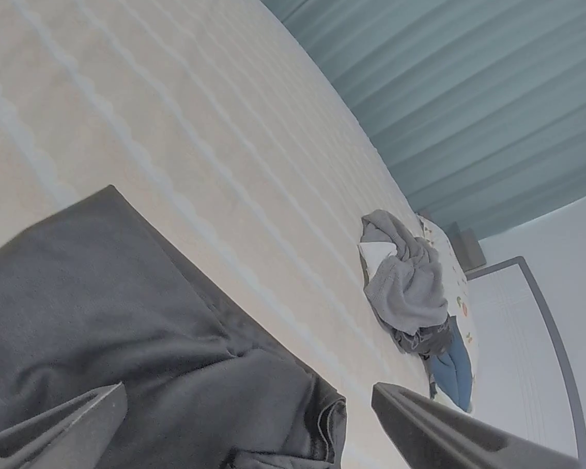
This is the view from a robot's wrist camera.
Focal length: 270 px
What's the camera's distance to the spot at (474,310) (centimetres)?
118.7 cm
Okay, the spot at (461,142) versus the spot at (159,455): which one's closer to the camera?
The spot at (159,455)
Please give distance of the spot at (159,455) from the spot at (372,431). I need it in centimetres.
30.7 cm
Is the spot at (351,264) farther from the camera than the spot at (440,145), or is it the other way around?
The spot at (440,145)
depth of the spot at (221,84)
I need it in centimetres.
35.0 cm
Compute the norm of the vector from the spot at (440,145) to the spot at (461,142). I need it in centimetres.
11.8 cm
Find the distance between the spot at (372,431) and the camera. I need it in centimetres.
30.7 cm
